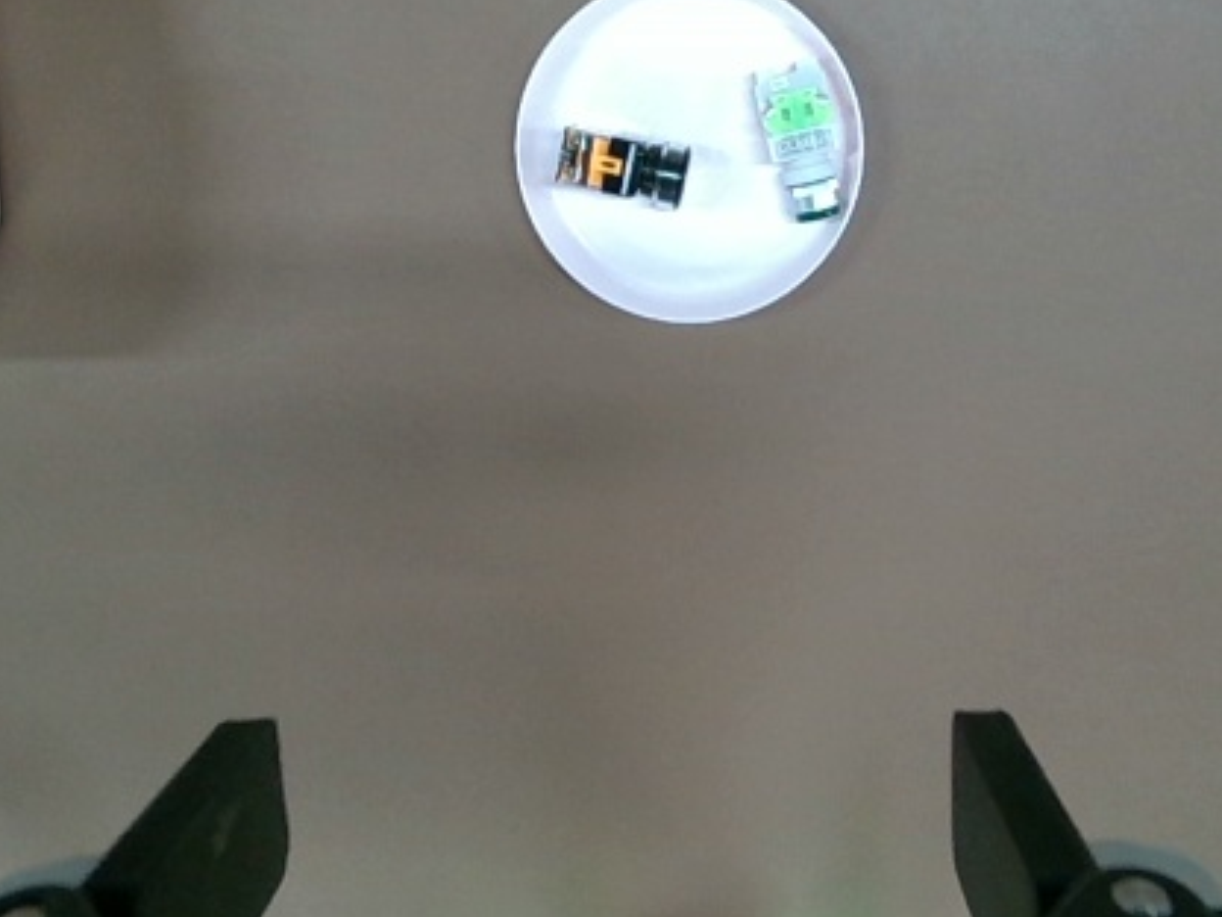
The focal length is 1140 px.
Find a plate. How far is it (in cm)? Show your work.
Location: (662, 60)
Edges: (515, 148), (862, 148)
Size in the image = 862 - 515 = 347 px
True size ≈ 18.4 cm
Depth = focal length * true size / size in the image = 1140 * 18.4 / 347 = 60.4 cm
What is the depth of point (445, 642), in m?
0.68
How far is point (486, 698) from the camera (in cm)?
69.0
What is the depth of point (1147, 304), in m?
0.62
